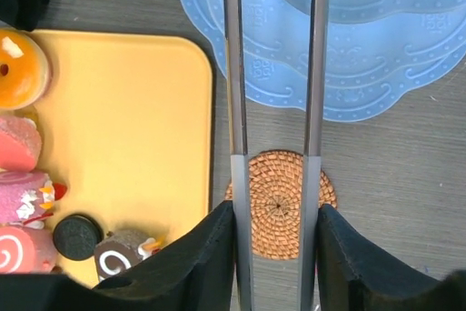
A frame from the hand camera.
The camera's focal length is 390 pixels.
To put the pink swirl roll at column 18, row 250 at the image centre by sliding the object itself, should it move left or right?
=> right
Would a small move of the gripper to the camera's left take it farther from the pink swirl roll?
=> no
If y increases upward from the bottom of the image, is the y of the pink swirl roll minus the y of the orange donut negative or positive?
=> negative
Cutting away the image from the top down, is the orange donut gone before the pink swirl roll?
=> yes
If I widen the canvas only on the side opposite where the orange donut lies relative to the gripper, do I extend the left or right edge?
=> right
